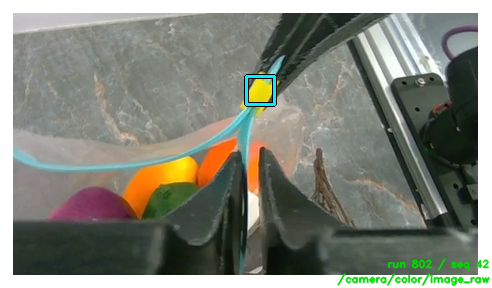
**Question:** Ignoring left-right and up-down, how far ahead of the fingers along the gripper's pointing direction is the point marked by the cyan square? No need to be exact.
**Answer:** Roughly 8 millimeters

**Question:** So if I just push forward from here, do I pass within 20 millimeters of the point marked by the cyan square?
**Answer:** Nope

